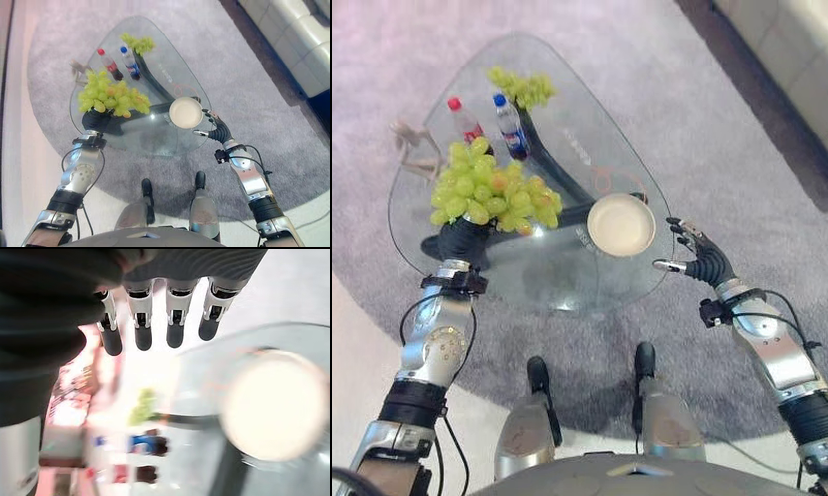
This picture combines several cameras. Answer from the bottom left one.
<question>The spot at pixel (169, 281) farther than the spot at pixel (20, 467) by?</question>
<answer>56 millimeters</answer>
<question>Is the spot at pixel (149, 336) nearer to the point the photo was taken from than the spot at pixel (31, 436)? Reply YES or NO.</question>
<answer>NO</answer>
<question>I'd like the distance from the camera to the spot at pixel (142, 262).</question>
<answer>71 millimeters</answer>
